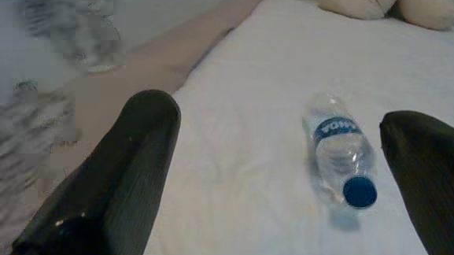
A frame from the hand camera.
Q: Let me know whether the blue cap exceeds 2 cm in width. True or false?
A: True.
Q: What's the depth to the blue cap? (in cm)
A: 30.5 cm.
